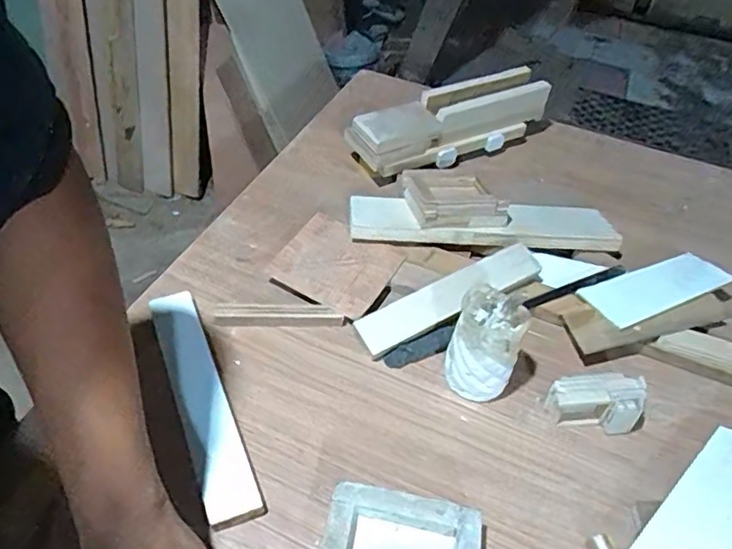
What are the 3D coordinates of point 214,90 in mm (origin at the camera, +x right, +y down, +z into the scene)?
(-470, -569, 1806)

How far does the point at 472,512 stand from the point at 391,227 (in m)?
0.337

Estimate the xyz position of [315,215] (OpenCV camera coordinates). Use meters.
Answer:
(-0.063, -0.073, 0.729)

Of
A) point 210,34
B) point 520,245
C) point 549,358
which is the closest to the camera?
point 549,358

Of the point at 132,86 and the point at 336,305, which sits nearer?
the point at 336,305

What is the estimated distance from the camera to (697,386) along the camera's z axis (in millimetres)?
617

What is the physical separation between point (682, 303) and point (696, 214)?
0.218m

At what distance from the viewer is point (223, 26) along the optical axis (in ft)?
5.637

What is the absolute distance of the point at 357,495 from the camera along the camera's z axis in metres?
0.476

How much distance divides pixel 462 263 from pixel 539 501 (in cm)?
27.7

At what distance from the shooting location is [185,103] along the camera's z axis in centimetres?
180.3

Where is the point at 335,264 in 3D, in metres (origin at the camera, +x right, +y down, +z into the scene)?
(-0.036, -0.011, 0.683)

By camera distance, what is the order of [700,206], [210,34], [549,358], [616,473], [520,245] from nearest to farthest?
[616,473]
[549,358]
[520,245]
[700,206]
[210,34]

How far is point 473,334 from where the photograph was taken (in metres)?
0.540

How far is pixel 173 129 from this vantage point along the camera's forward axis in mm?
1811

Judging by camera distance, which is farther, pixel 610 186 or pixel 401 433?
pixel 610 186

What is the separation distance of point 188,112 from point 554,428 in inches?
62.41

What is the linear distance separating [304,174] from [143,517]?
0.532m

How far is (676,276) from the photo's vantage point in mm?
673

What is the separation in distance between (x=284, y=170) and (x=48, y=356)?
511mm

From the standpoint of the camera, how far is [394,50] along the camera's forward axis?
2.681 m

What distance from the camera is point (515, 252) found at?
700 millimetres

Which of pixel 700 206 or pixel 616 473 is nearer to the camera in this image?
pixel 616 473
